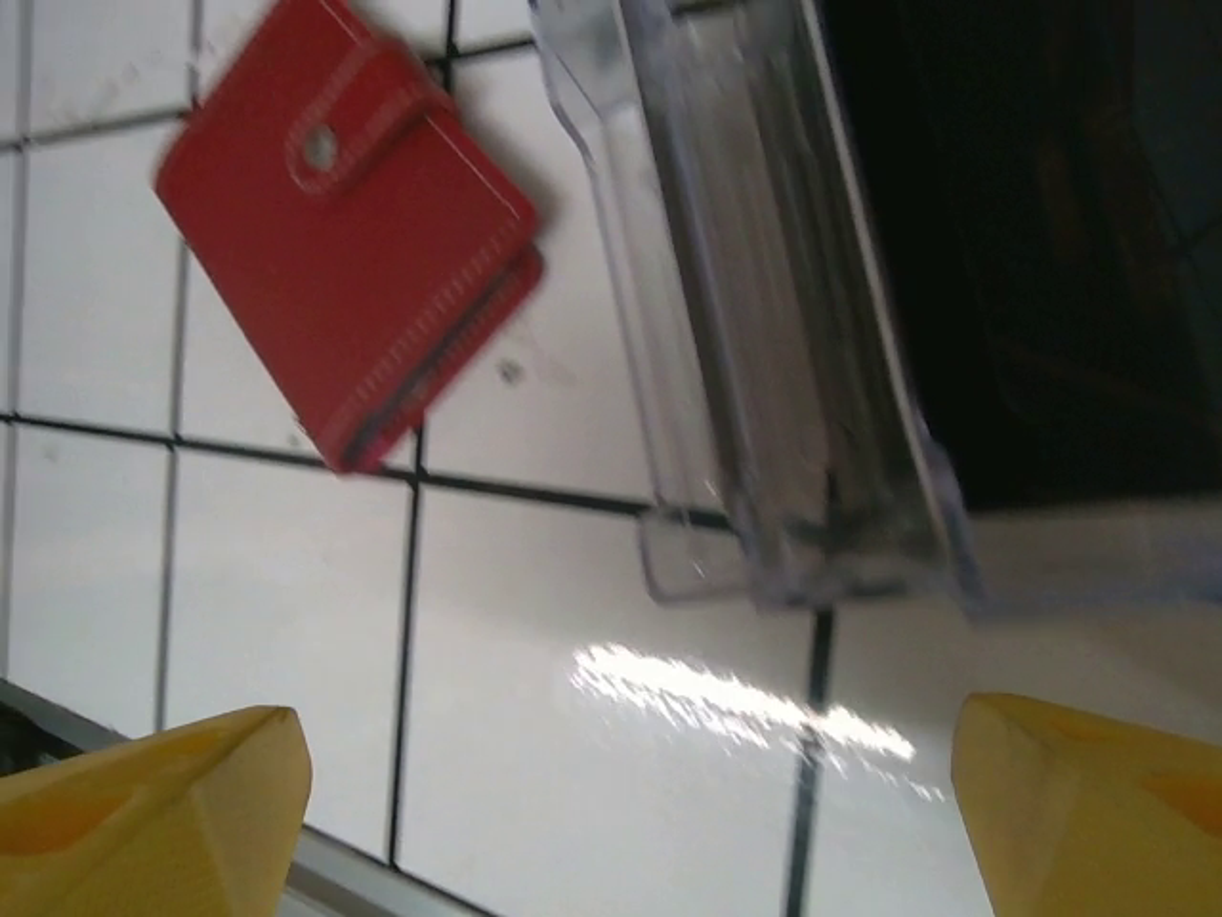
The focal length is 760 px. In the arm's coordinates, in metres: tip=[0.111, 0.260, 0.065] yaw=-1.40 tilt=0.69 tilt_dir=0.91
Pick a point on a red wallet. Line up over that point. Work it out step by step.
Red wallet: pixel (350, 224)
Spot straight below the gripper: (766, 656)
Gap right in the picture ≈ -0.090 m
Gap up in the picture ≈ 0.094 m
Picture right, in the arm's axes = (cos(yaw), sin(yaw)) = (cos(-1.40), sin(-1.40)) = (0.170, -0.985)
Picture up, in the arm's axes = (-sin(yaw), cos(yaw)) = (0.985, 0.170)
Move = gap right · picture right + gap up · picture up = -0.090 · (0.170, -0.985) + 0.094 · (0.985, 0.170) = (0.077, 0.105) m
New position = tip + move = (0.111, 0.260) + (0.077, 0.105) = (0.188, 0.365) m
Distance to move = √(0.077² + 0.105²) = 0.130 m
Lined up before moving (within 0.02 m)? 0.130 ≥ 0.02, so no
